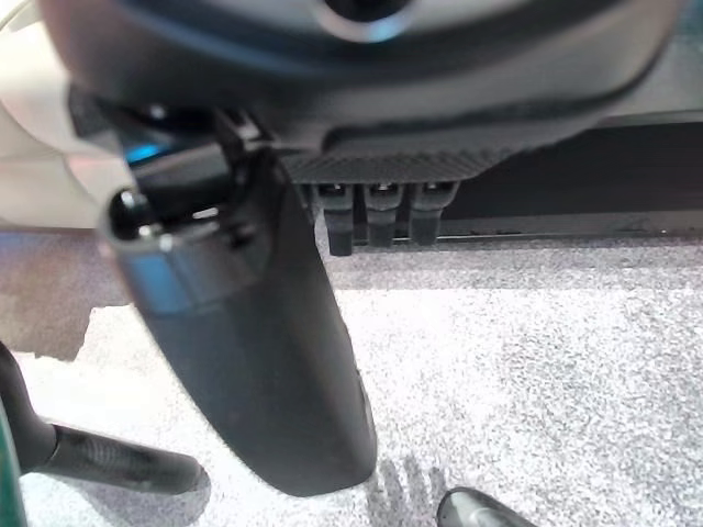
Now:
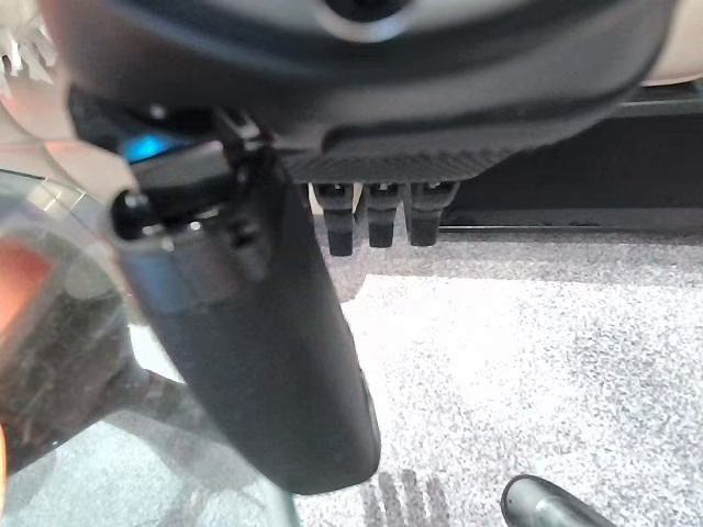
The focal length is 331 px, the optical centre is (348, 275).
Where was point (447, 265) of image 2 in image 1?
[385, 276]
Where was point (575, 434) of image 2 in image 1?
[504, 441]
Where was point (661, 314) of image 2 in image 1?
[581, 316]
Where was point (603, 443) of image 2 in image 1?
[530, 448]
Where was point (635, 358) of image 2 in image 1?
[558, 361]
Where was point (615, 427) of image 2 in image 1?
[541, 431]
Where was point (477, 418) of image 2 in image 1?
[413, 433]
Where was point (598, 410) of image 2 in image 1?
[525, 415]
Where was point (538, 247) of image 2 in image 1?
[469, 256]
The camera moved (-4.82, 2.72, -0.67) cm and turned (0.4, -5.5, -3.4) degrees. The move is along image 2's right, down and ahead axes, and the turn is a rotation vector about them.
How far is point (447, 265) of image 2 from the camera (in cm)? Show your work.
In image 1: (385, 276)
Lens distortion: small
Corrected for the turn = (385, 276) rotated by (-0.4, 5.5, 3.4) degrees = (417, 282)
Shift in x = 417 − 447 = -30 px
Pixels from centre = 417 − 348 = 69 px
Depth = (focal length × move right − pixels from centre × move ahead) ÷ shift = (331 × (-4.82) − 69 × (-0.67)) ÷ (-30) = (-1595.42 − (-46.23)) ÷ (-30) = -1549.19 ÷ (-30) = 51.6 cm
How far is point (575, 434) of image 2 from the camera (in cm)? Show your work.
In image 1: (504, 441)
Lens distortion: small
Corrected for the turn = (504, 441) rotated by (-0.4, 5.5, 3.4) degrees = (534, 463)
Shift in x = 534 − 575 = -41 px
Pixels from centre = 534 − 348 = 186 px
Depth = (focal length × move right − pixels from centre × move ahead) ÷ shift = (331 × (-4.82) − 186 × (-0.67)) ÷ (-41) = (-1595.42 − (-124.62)) ÷ (-41) = -1470.8 ÷ (-41) = 35.9 cm
